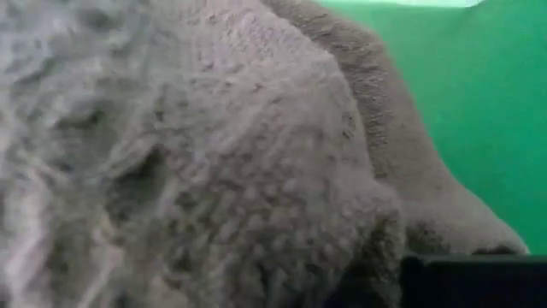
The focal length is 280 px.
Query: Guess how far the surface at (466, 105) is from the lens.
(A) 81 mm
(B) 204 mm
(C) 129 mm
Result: (C) 129 mm
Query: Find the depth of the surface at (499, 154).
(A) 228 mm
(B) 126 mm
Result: (B) 126 mm
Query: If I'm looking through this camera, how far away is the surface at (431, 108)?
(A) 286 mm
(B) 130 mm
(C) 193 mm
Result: (B) 130 mm
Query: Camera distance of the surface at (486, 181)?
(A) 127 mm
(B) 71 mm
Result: (A) 127 mm
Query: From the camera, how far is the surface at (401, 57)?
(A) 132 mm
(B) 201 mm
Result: (A) 132 mm
